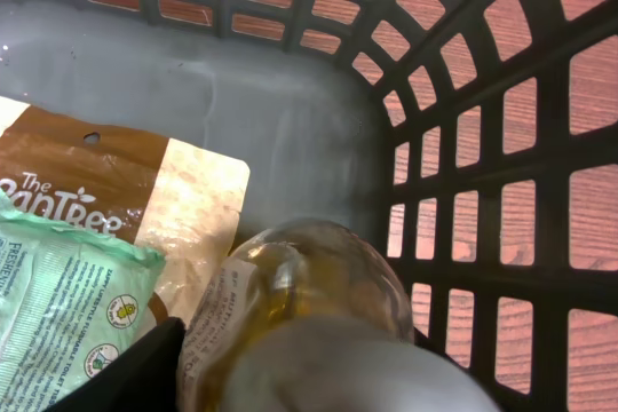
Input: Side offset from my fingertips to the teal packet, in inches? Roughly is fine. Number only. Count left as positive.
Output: 4
